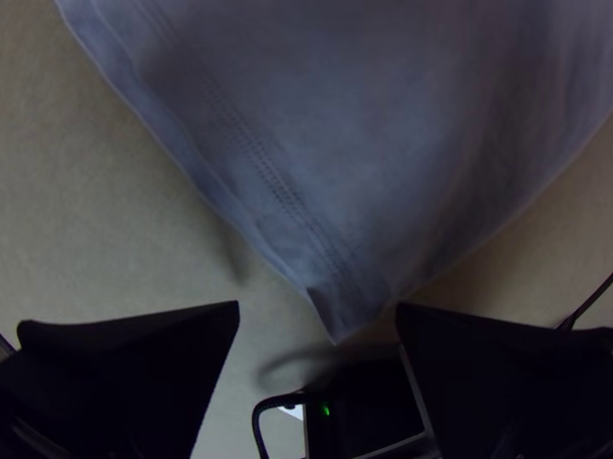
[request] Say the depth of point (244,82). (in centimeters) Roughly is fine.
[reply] 9 centimeters
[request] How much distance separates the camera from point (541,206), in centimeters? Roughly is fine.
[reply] 11 centimeters
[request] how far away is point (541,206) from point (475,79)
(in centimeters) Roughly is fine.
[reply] 8 centimeters
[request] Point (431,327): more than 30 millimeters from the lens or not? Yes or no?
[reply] yes
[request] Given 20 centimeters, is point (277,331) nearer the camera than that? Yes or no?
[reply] yes
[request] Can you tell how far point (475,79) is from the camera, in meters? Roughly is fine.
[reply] 0.09 meters
